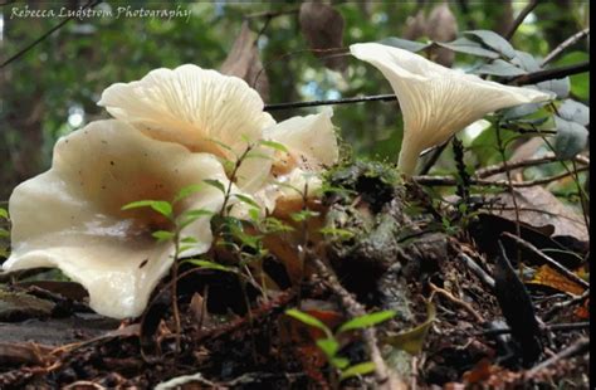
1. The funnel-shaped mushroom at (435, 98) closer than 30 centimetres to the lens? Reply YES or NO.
NO
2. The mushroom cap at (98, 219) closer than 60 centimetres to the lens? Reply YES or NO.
YES
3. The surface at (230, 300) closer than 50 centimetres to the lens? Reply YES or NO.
YES
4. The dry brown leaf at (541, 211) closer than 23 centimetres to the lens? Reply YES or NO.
NO
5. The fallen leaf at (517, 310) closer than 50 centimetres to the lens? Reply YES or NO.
YES
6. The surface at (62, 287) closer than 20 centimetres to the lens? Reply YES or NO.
NO
